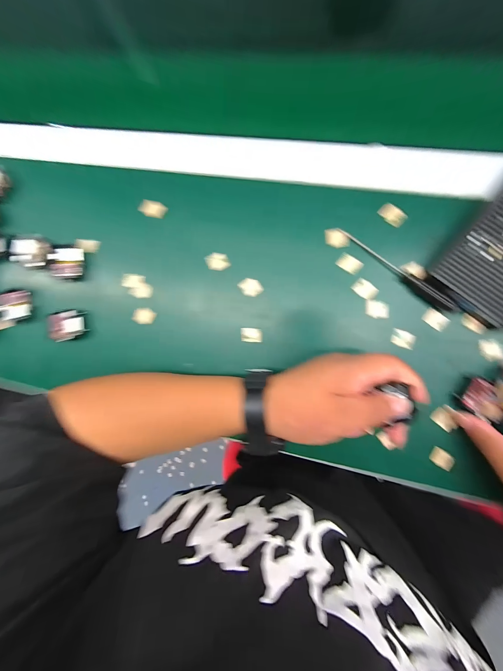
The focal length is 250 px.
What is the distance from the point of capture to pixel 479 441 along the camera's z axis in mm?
236

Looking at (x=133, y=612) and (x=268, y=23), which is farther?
(x=268, y=23)

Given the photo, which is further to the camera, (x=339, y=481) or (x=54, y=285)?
(x=339, y=481)

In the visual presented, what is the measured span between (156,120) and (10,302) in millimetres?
598

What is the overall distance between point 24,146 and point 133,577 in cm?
46.7

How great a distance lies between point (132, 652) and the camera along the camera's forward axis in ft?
0.425

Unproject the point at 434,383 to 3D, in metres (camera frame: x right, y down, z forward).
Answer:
(0.192, 0.050, 0.264)

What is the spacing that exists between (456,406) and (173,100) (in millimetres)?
875

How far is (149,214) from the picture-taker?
300 millimetres

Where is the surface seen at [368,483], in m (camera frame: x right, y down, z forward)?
(0.183, 0.231, 0.393)

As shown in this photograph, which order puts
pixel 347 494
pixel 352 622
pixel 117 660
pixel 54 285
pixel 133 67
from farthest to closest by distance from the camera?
pixel 133 67 > pixel 347 494 > pixel 54 285 > pixel 352 622 > pixel 117 660

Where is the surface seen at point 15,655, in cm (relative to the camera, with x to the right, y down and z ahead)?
(-10.2, 13.8, 10.9)

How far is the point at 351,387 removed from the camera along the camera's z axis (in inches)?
7.69

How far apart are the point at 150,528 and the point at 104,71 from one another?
32.90 inches

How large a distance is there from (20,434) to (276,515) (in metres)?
0.226

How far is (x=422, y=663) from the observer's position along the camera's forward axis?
0.589 ft

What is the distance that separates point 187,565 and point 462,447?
271 millimetres

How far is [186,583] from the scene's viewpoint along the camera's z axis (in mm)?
164

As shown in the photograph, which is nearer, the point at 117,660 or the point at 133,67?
the point at 117,660

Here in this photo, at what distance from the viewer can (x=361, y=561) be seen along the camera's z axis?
0.238 meters

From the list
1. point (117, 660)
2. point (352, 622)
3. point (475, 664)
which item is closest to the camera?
point (117, 660)

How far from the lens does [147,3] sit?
0.550 m

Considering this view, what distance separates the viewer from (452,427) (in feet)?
0.841
